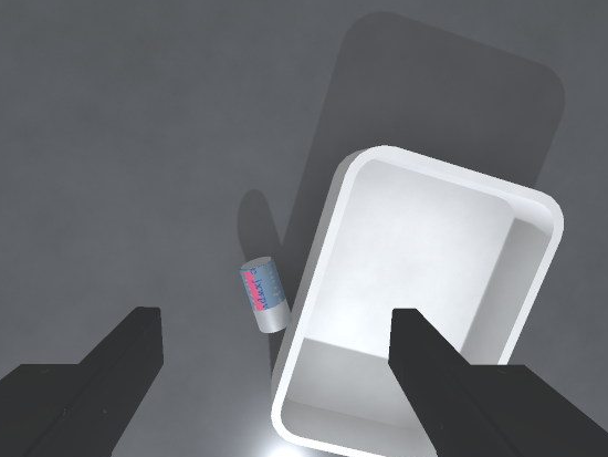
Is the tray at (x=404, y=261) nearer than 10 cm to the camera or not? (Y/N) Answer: N.
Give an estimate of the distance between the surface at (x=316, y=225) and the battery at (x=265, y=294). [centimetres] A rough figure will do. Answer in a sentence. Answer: A straight line from the surface at (x=316, y=225) to the battery at (x=265, y=294) would be 6 cm long.
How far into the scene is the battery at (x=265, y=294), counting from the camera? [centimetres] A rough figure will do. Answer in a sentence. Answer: Measured from the camera, the battery at (x=265, y=294) is 23 cm away.
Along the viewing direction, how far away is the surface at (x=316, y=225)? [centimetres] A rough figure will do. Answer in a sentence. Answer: Along the camera's viewing axis, the surface at (x=316, y=225) is 25 cm out.
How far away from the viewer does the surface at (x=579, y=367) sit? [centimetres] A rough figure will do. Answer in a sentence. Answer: The surface at (x=579, y=367) appears at a camera distance of 29 cm.
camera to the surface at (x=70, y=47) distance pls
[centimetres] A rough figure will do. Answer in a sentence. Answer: Along the camera's viewing axis, the surface at (x=70, y=47) is 21 cm out.
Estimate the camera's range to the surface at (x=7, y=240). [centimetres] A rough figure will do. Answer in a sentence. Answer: Measured from the camera, the surface at (x=7, y=240) is 23 cm away.
